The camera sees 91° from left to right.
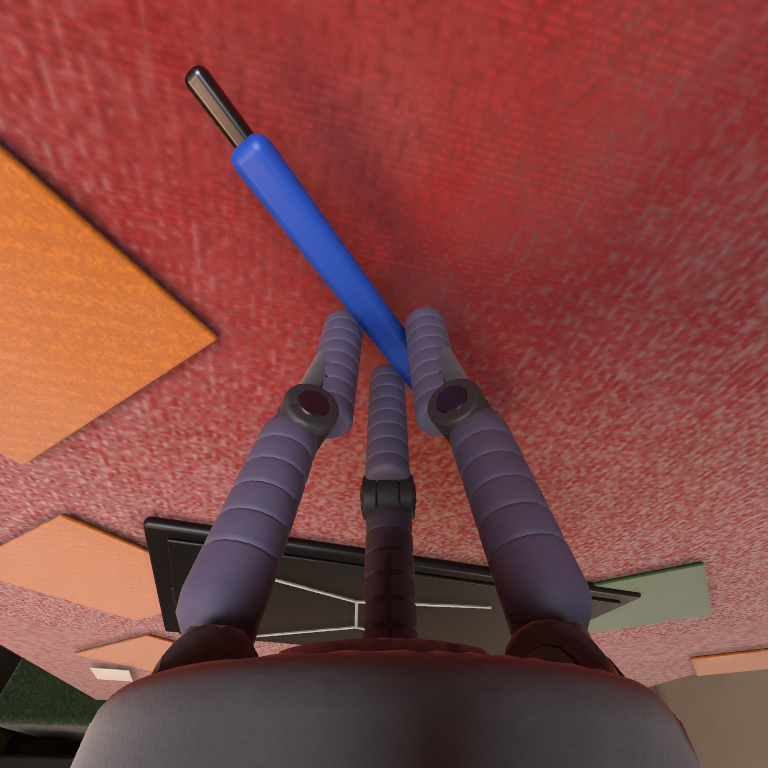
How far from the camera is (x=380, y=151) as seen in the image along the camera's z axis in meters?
0.117

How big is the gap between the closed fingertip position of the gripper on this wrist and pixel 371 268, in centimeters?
4.0

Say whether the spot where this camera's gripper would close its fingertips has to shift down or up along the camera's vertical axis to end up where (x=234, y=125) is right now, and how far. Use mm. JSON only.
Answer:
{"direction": "up", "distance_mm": 55}

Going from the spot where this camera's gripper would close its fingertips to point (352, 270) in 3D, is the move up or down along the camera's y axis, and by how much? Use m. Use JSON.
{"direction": "up", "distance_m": 0.027}

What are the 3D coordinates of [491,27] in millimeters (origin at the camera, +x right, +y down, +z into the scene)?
(28, -94, 98)

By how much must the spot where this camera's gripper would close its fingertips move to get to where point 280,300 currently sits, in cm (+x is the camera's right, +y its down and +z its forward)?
(-4.3, -2.7, 2.3)

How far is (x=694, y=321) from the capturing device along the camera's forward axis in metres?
0.159

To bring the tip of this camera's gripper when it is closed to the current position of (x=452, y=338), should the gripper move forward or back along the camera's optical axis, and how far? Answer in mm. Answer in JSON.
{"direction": "forward", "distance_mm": 36}

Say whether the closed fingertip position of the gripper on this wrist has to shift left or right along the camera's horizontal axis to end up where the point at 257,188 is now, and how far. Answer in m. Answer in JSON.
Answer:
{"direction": "left", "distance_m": 0.033}

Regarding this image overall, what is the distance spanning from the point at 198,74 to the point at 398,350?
0.288 ft

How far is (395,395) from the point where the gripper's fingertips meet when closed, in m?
0.012

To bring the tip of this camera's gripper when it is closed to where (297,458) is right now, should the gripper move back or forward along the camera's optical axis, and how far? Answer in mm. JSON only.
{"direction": "back", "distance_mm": 51}

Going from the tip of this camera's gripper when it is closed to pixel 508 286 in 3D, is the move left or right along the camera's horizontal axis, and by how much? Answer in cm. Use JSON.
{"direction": "right", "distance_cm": 4.9}

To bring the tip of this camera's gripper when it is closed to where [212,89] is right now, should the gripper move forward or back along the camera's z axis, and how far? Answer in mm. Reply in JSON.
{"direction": "back", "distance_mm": 44}

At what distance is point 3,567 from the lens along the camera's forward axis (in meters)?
0.322

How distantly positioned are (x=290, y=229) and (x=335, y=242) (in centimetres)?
1.3

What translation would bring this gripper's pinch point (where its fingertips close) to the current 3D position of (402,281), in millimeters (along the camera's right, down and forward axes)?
(7, -33, 17)

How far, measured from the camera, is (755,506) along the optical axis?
26.0cm

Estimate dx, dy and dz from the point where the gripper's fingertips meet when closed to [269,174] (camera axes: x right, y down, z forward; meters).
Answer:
(-0.029, -0.045, -0.036)
